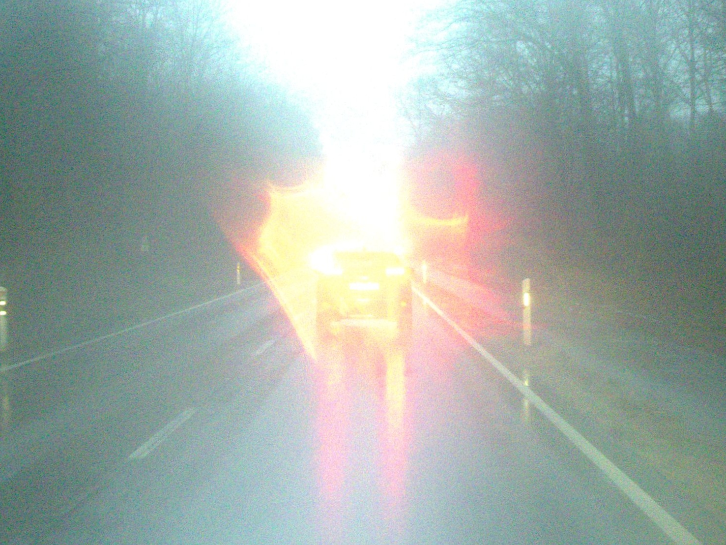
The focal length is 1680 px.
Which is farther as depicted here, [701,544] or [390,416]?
[390,416]

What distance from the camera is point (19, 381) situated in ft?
88.5

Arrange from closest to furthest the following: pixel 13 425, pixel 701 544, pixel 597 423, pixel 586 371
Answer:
pixel 701 544 < pixel 597 423 < pixel 586 371 < pixel 13 425

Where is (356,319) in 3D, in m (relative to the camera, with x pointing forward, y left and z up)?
(29.53, 0.12, -0.83)

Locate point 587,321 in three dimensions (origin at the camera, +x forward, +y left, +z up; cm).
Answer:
(2676, -357, -78)

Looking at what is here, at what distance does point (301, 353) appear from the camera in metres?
29.4

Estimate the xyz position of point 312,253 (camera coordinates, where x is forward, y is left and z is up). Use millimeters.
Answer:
(29513, 888, 329)

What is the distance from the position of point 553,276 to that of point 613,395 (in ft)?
27.5

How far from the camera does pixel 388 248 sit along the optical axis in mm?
29606

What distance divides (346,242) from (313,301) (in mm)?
1184

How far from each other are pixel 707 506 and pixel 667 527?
1.35 metres

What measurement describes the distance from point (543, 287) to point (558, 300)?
310mm

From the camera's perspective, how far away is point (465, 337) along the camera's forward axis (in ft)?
96.3

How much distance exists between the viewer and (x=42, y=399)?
1061 inches

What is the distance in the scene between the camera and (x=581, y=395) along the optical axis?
18.1 m

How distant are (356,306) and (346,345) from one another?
70 cm

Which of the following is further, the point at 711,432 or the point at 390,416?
the point at 390,416

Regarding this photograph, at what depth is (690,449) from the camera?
13547mm

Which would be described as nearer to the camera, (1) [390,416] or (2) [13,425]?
(2) [13,425]

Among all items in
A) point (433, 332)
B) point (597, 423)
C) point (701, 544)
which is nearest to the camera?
point (701, 544)

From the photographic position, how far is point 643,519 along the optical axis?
1023 cm

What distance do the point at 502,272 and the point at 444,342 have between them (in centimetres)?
293

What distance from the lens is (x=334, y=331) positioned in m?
29.4
